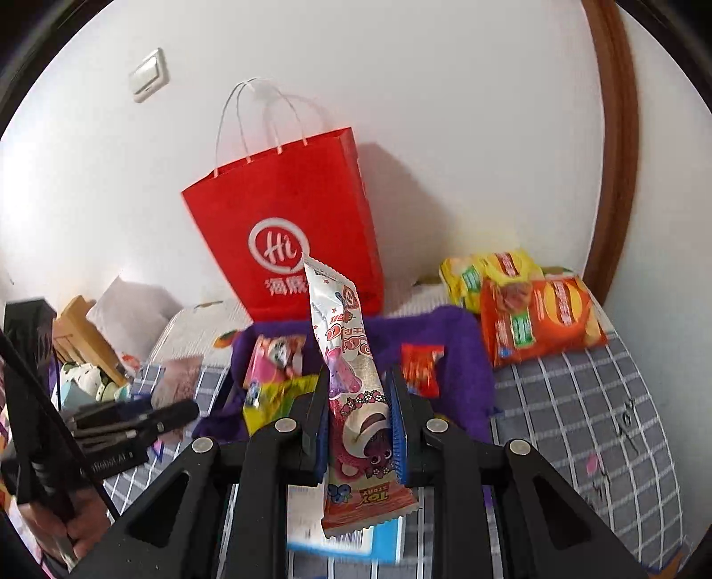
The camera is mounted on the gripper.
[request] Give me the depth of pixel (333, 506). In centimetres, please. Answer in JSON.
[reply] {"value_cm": 7.2}
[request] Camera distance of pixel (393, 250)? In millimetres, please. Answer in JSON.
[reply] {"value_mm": 472}
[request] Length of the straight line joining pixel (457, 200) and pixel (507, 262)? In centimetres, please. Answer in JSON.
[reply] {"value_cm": 12.7}
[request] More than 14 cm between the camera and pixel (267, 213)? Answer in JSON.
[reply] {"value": true}
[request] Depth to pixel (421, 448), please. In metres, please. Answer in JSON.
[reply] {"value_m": 0.070}
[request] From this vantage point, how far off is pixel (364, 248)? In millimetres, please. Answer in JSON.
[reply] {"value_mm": 339}
